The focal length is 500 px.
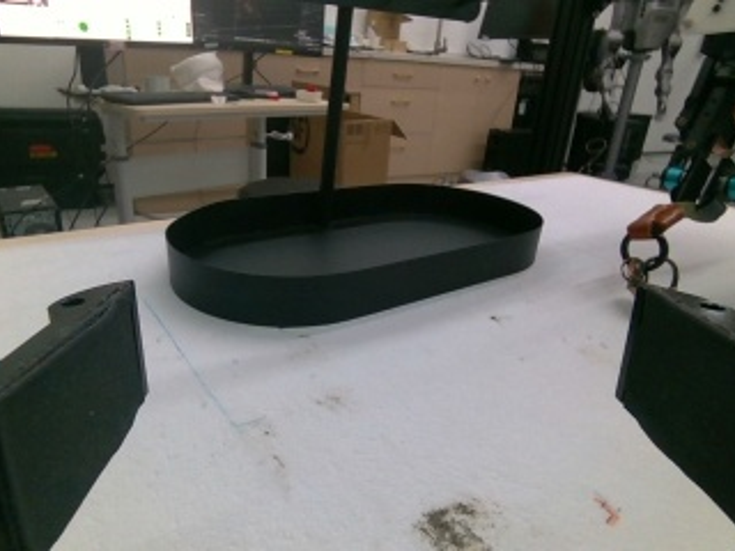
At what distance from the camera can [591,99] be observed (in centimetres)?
345.0

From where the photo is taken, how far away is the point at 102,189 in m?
2.472

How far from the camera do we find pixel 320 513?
163 mm

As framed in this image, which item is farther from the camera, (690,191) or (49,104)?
(49,104)

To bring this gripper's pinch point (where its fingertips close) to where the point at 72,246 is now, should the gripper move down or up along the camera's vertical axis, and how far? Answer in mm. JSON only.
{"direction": "up", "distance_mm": 29}

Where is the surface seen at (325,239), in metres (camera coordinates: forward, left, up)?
(0.406, 0.035, 0.029)

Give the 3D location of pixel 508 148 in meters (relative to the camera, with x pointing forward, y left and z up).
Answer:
(3.078, -0.846, 0.770)

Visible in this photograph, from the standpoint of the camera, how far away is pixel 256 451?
0.185 m

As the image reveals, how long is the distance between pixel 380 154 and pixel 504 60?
129.5cm

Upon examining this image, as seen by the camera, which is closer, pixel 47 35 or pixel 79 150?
pixel 47 35

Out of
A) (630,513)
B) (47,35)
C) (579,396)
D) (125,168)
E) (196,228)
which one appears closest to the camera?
(630,513)

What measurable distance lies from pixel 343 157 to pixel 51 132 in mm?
1408

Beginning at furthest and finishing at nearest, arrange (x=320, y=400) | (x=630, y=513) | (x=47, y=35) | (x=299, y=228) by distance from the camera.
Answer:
(x=47, y=35) > (x=299, y=228) > (x=320, y=400) > (x=630, y=513)

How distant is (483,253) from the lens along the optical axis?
1.111 ft

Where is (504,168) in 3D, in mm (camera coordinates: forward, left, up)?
(3101, -824, 650)

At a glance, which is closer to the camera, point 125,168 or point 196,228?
point 196,228

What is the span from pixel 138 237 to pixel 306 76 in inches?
86.02

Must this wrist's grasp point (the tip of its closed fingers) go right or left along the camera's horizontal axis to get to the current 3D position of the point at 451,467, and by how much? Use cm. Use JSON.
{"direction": "right", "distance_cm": 3.0}

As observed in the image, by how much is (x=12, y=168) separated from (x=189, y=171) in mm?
1079

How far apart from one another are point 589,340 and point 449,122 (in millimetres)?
2929

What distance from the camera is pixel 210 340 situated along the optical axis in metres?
0.253

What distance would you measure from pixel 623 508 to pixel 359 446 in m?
0.095

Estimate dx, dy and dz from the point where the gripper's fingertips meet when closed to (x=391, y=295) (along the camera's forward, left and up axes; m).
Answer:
(0.185, -0.013, -0.004)

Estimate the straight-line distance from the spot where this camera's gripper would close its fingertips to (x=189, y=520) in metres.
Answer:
0.100

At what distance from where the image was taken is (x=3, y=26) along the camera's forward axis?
4.230 ft

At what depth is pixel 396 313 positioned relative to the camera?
303 millimetres

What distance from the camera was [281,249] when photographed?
380 millimetres
